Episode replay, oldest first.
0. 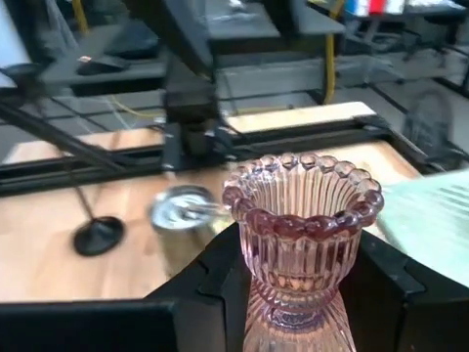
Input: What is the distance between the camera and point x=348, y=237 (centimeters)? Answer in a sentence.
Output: The distance from the camera to point x=348, y=237 is 6.8 cm.
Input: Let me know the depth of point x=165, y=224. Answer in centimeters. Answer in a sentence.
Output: The camera is separated from point x=165, y=224 by 34.4 cm.
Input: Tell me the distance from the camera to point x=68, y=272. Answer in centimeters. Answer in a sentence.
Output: Point x=68, y=272 appears at a camera distance of 41.5 cm.
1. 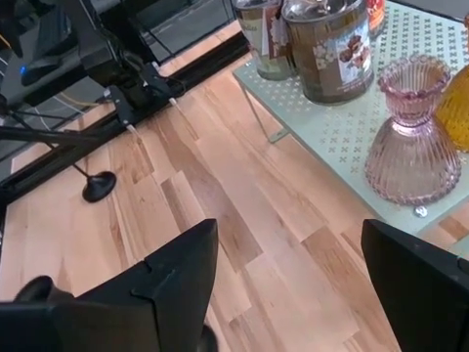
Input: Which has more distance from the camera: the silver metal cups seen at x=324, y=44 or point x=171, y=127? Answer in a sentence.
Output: Looking at point x=171, y=127 and the silver metal cups seen at x=324, y=44, the one further back is point x=171, y=127.
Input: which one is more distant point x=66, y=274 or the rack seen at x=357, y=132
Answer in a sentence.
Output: Ranking point x=66, y=274 and the rack seen at x=357, y=132 by depth, the farther comes out as point x=66, y=274.
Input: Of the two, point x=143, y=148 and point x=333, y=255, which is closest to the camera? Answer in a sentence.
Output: Between point x=143, y=148 and point x=333, y=255, the one closer to the camera is point x=333, y=255.
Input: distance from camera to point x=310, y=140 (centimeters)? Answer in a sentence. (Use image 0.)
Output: Seen from the camera, point x=310, y=140 lies at a depth of 60.2 cm.
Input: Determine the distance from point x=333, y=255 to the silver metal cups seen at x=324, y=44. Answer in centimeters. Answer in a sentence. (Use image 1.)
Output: The Euclidean distance from point x=333, y=255 to the silver metal cups seen at x=324, y=44 measures 22.9 cm.
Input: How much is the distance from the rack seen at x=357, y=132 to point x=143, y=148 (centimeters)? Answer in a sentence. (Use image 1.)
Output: Measured in 3D, the distance from the rack seen at x=357, y=132 to point x=143, y=148 is 47.6 cm.
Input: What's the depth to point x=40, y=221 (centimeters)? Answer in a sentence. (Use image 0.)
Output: Point x=40, y=221 appears at a camera distance of 50.0 cm.
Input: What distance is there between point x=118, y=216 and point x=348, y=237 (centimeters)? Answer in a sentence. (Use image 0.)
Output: The actual distance between point x=118, y=216 and point x=348, y=237 is close to 47.2 cm.
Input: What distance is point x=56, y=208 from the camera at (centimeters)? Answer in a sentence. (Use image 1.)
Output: The camera depth at point x=56, y=208 is 64.2 cm.
